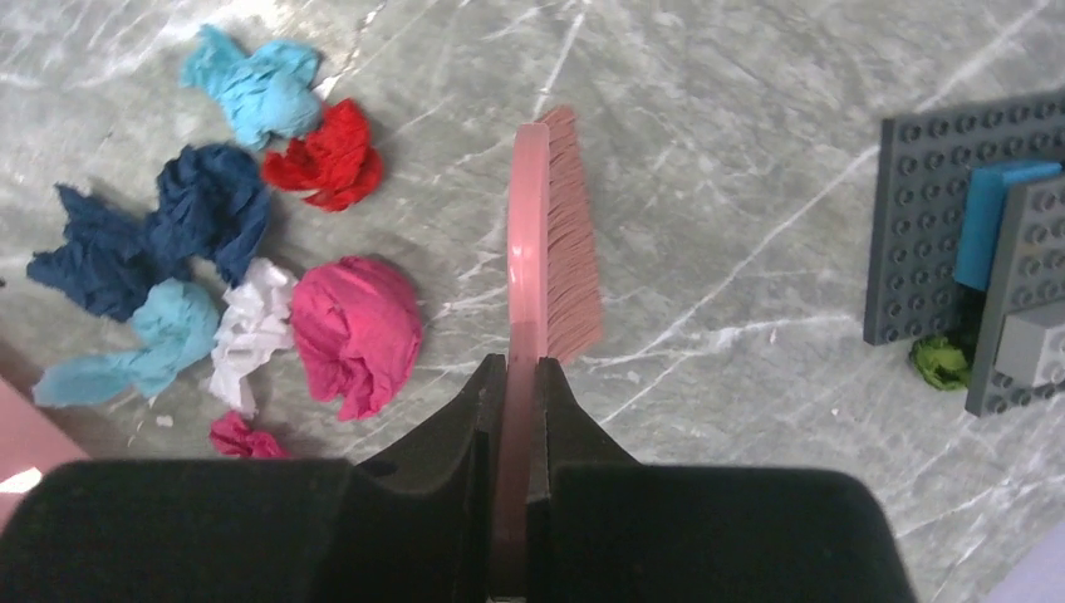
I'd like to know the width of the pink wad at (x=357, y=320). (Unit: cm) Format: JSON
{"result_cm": 5.1}

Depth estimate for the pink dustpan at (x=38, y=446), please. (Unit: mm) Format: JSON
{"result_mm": 242}

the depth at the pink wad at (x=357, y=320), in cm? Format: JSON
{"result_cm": 21.4}

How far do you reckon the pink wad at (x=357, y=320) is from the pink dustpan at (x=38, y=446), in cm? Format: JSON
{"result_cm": 16.6}

